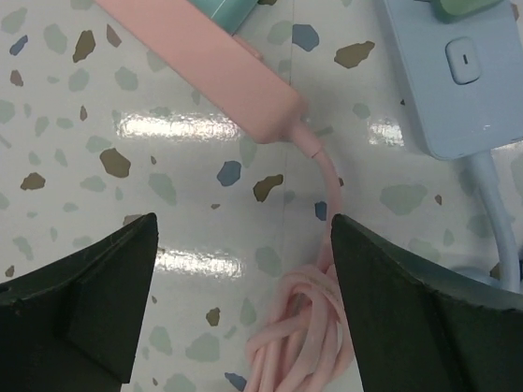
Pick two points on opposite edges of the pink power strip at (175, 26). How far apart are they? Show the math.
True span ≈ 2.5 cm
Endpoints: (155, 51), (194, 6)
Span in the image = √((194 − 155)² + (51 − 6)²) = 60 px
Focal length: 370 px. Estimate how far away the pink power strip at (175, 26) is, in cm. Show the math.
Depth = focal length × true span / span in the image = 370 × 2.5 / 60 = 15.4 cm
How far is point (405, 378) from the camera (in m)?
0.080
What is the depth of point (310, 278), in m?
0.168
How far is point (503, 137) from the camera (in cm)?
14.9
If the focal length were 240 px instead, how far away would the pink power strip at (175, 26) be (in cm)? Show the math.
Depth = focal length × true span / span in the image = 240 × 2.5 / 60 = 10.0 cm
